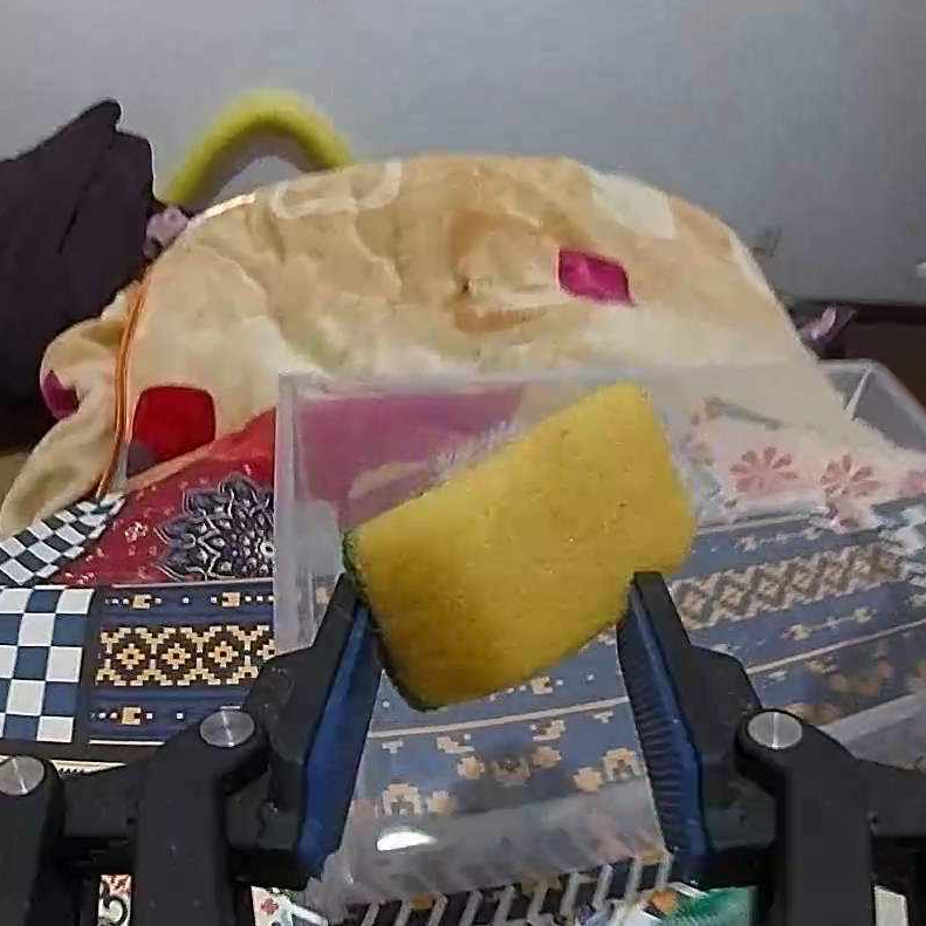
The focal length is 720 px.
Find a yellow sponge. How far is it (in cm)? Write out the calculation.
Location: (487, 577)
Opposite edges: (476, 462), (582, 644)
Size in the image = sqrt((582 - 476)^2 + (644 - 462)^2) = 211 px
Real size ≈ 3.3 cm
Distance = focal length * real size / size in the image = 720 * 3.3 / 211 = 11.3 cm
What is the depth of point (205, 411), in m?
0.552
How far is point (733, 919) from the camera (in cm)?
12.0
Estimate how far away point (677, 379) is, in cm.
27.7
